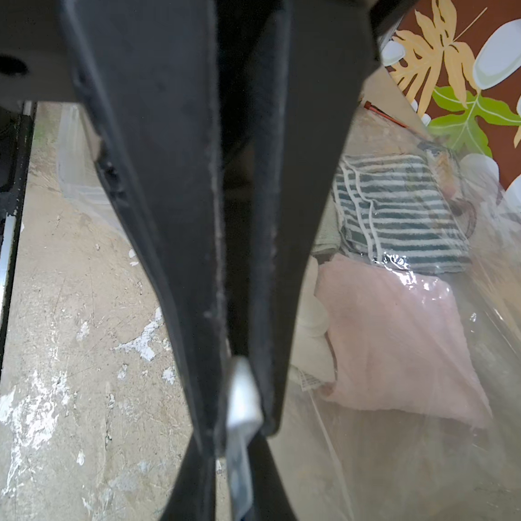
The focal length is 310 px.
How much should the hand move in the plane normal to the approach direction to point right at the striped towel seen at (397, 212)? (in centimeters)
right: 24.1 cm; down: 6.2 cm
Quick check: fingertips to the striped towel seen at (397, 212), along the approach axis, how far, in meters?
0.346 m
